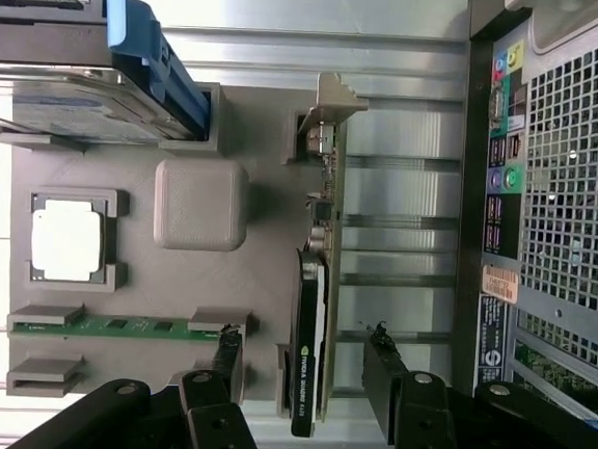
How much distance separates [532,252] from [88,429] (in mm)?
214

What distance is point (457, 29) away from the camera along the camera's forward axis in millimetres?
273

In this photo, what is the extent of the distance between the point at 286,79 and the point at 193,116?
0.093m

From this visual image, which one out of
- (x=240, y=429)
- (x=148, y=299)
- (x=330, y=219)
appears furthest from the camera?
(x=148, y=299)

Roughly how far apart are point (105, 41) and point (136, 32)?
0.036 feet

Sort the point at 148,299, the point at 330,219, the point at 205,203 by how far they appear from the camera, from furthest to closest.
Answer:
the point at 148,299 > the point at 330,219 > the point at 205,203

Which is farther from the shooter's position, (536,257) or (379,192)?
(379,192)

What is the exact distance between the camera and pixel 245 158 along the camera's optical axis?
265 mm

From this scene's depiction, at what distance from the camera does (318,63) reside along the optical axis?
0.890ft

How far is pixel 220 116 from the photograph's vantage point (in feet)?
0.752

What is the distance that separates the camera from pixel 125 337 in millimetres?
239

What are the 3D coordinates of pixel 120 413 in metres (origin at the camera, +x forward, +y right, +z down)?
(0.090, -0.040, 0.042)

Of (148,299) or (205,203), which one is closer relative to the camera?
(205,203)

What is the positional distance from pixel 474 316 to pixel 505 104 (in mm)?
133

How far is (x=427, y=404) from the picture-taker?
95 mm

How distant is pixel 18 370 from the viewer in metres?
0.246

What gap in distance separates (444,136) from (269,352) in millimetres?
187

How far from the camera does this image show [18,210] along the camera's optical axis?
0.259m

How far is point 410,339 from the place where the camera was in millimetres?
285

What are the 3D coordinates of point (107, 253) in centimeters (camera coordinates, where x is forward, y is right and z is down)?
(25.5, -12.2, 1.8)

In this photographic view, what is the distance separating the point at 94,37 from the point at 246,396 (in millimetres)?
235

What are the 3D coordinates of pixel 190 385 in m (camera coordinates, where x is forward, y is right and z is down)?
(0.101, -0.027, 0.040)

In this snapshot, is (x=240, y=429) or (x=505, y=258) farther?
(x=505, y=258)
